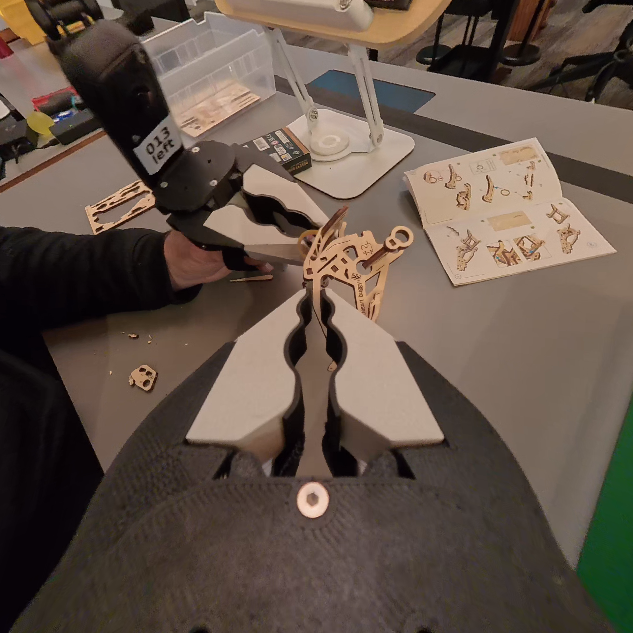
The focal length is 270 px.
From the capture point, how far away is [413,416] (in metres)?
0.07

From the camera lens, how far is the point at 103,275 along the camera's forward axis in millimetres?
289

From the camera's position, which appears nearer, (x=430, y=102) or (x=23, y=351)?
(x=23, y=351)

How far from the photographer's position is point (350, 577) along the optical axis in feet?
0.13

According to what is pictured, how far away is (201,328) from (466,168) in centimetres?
37.1

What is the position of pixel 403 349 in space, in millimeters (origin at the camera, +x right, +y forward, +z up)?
(30, 92, -12)

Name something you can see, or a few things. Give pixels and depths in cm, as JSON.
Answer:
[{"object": "grey desk", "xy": [497, 342], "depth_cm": 24.4}, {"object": "keyhole-shaped wooden pin", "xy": [390, 246], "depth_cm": 14.5}, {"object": "small holed plywood plate", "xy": [143, 376], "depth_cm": 27.5}]

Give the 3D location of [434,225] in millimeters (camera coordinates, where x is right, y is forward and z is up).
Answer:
(141, 318, 109)

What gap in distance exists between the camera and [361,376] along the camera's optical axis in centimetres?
8.1

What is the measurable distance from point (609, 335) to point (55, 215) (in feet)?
2.49

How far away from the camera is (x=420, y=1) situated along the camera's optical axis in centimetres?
20.7

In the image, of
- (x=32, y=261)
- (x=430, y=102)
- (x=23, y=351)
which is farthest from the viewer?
(x=430, y=102)

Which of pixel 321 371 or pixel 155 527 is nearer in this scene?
pixel 155 527

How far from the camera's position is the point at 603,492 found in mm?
182

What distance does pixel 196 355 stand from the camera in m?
0.28

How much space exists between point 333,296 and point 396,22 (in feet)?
0.85

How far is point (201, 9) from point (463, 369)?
529.4cm

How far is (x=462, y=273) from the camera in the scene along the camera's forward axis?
0.28 meters
